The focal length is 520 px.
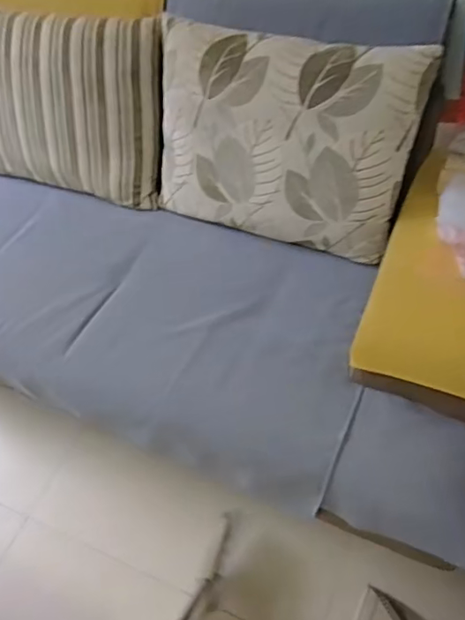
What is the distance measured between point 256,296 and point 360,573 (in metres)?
0.714

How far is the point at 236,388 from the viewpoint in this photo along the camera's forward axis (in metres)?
1.151

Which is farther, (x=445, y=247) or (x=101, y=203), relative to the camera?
(x=101, y=203)

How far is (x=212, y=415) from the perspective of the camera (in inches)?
45.25

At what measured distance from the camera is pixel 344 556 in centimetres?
127.3

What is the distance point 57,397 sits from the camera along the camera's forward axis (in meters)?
1.229

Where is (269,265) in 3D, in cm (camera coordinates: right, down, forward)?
(9.4, -11.3, 130.3)

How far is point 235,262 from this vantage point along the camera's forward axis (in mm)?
1315

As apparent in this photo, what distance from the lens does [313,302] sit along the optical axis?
1.222 meters

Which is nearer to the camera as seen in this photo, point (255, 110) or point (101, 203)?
point (255, 110)

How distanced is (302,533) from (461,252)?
79.0 cm

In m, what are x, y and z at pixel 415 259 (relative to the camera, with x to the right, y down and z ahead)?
(0.397, -0.109, 1.121)

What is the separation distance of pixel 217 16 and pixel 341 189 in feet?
1.808

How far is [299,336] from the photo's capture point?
3.847ft

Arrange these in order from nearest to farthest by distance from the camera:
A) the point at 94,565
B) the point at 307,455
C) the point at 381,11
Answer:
1. the point at 307,455
2. the point at 381,11
3. the point at 94,565

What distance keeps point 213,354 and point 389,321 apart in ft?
1.311

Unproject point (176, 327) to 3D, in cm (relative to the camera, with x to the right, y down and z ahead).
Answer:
(-13.3, 4.2, 123.7)

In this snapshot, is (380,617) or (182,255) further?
(182,255)

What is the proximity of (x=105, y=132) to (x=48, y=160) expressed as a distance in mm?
218

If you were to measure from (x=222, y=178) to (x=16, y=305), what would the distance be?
0.640 metres

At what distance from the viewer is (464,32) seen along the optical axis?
119.3 centimetres

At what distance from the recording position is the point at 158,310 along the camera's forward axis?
1.259m

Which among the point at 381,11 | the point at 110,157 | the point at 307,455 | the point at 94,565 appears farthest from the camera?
the point at 110,157
